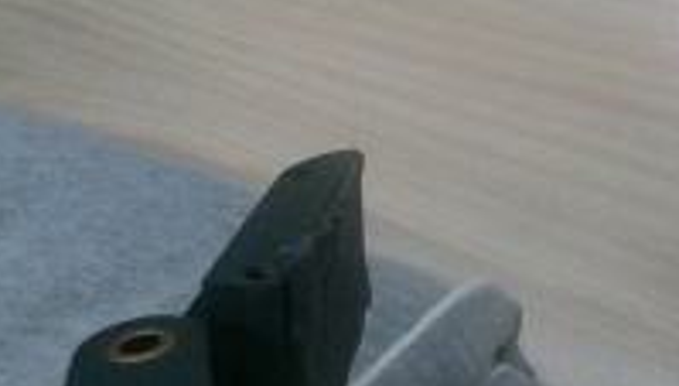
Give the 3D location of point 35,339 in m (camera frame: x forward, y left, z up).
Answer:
(0.192, 0.070, -0.034)

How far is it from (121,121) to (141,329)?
0.614 ft

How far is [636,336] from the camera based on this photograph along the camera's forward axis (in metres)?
0.159

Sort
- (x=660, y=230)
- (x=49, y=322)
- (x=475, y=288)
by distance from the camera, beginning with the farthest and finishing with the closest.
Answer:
(x=49, y=322)
(x=660, y=230)
(x=475, y=288)

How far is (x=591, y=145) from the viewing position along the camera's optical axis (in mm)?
192

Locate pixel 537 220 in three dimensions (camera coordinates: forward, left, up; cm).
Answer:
(18.5, -5.1, -0.7)

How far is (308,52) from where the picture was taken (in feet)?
0.796

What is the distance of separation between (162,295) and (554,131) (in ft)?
0.357

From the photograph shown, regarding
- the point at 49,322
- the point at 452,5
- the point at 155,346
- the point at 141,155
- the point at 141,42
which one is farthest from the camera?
the point at 141,42

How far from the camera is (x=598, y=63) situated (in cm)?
20.6

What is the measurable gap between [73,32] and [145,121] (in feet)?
0.196

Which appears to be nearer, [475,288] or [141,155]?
[475,288]

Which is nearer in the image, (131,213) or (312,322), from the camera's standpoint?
(312,322)

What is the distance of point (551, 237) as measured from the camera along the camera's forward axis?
7.10 inches

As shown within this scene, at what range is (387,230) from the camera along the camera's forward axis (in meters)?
0.196

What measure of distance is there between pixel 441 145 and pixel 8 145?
124mm

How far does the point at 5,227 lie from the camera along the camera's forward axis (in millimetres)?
214

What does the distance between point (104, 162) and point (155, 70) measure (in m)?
0.052

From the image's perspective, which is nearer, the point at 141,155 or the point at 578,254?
the point at 578,254

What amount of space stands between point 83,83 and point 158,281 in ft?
0.330

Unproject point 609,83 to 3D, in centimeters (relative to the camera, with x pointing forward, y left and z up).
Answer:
(20.1, -7.7, 3.1)

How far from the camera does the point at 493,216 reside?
7.43 inches

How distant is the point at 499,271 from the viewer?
178mm
